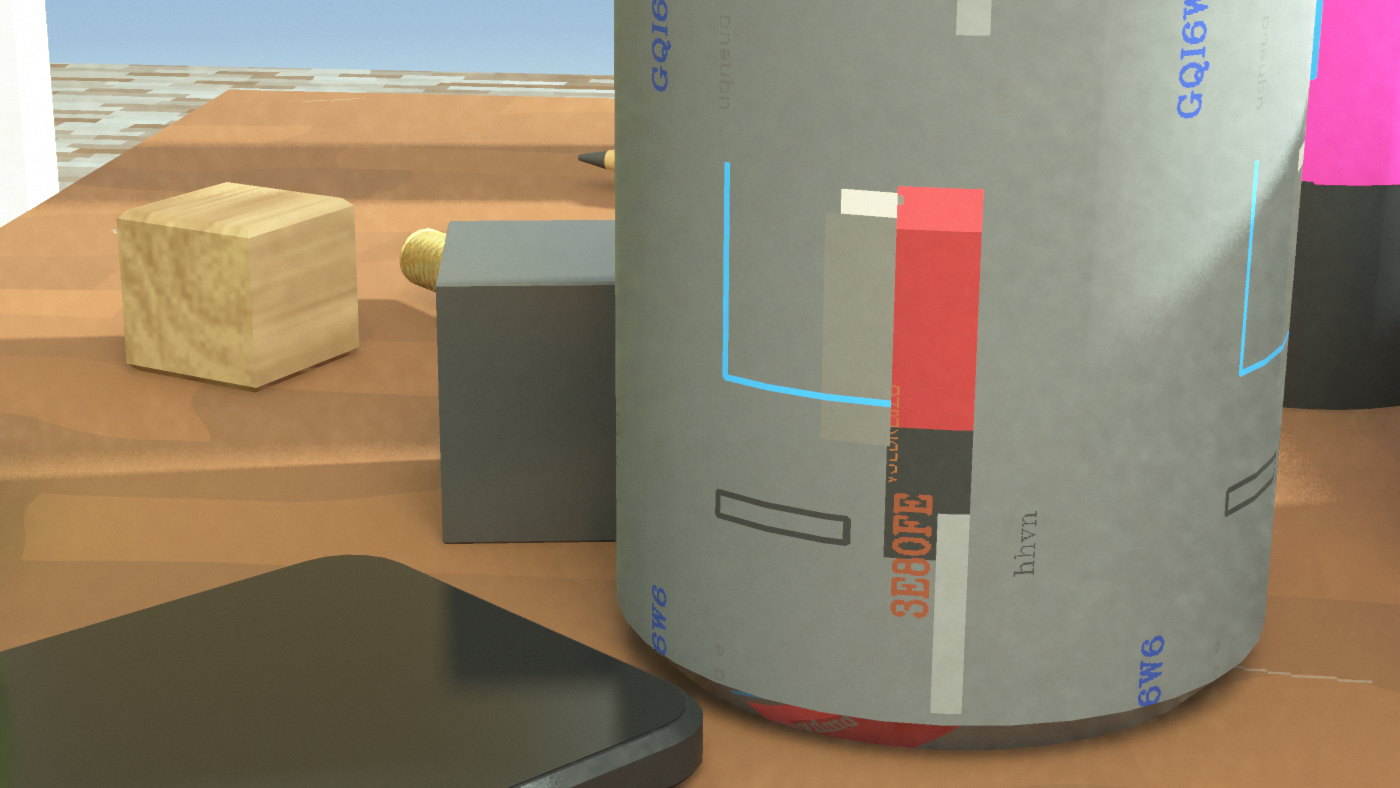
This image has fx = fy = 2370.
**How broad is the cube @ (238, 285)? Tell me briefly.**
Around 42 mm, I'd say.

